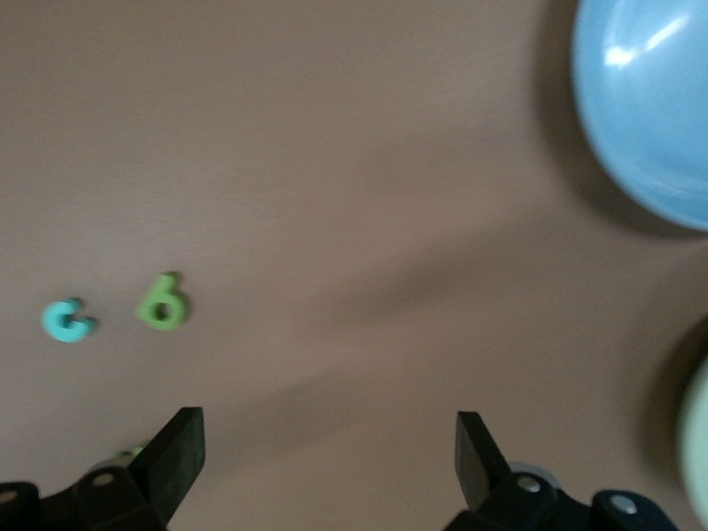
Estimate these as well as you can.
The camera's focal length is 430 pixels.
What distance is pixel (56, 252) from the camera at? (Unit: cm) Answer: 26.0 centimetres, roughly.
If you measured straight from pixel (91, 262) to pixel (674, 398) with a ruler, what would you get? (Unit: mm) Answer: 388 millimetres or so.
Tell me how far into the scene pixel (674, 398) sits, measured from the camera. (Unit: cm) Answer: I'd estimate 28.6 centimetres.
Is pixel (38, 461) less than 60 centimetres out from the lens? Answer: Yes
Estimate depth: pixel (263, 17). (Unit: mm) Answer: About 240 millimetres from the camera.
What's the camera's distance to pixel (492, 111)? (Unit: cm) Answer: Depth: 25.2 centimetres.
